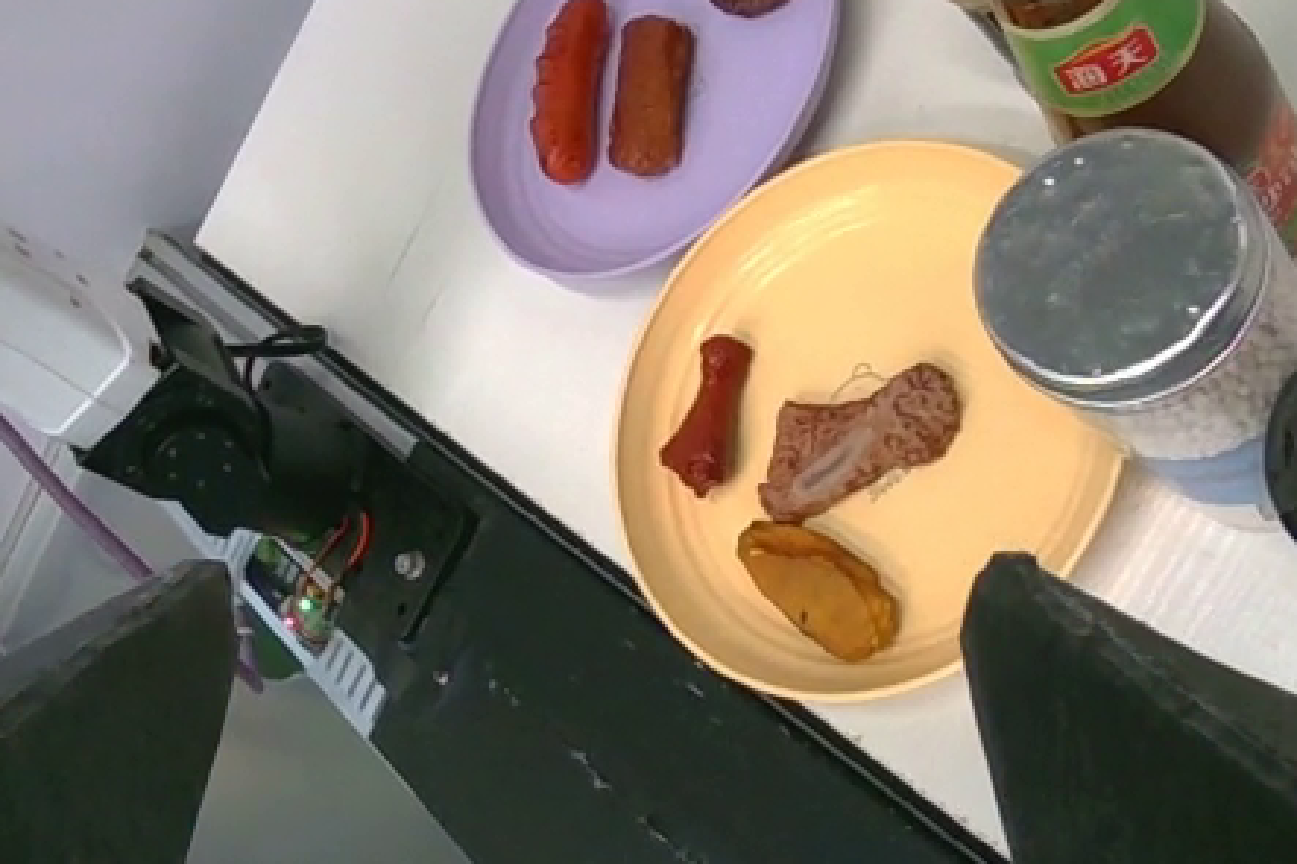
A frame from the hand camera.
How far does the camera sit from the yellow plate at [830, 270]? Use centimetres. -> 47.9 cm.
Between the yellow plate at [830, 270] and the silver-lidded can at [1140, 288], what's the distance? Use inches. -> 9.0 in.
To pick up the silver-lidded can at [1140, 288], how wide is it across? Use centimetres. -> 7.1 cm.
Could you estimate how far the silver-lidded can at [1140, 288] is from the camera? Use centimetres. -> 25.4 cm.
